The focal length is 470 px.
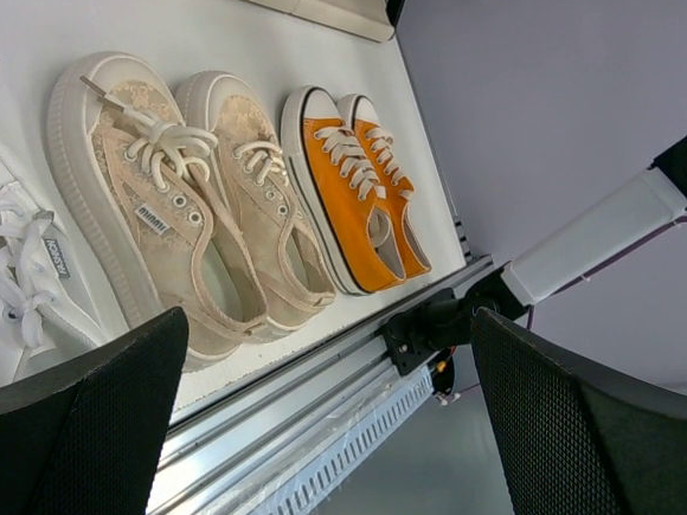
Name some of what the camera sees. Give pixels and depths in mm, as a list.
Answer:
- white shoes [6,298]: 227 mm
- orange shoes [355,191]: 510 mm
- cream-beige shoes [185,214]: 316 mm
- metal rail [303,417]: 452 mm

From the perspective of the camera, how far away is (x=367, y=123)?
585 millimetres

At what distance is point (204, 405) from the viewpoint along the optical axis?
1.233ft

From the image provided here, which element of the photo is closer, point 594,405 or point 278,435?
point 594,405

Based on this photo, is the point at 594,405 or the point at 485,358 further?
the point at 485,358

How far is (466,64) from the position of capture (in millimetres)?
849

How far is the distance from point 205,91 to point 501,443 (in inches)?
14.34

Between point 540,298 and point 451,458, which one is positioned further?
point 451,458

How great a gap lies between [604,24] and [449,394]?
614 millimetres

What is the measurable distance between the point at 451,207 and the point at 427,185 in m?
0.117

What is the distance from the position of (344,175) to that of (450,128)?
46.0cm

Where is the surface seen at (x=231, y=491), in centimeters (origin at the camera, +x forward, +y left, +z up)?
(37.4, 9.2, -19.2)

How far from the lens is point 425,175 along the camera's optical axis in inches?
30.69

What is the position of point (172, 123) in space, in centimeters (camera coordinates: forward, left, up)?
(31.8, 11.8, 9.2)

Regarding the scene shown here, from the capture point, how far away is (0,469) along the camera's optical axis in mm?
65

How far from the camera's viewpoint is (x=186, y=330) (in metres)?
0.151

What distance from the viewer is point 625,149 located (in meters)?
0.743

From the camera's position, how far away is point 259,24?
0.545 metres
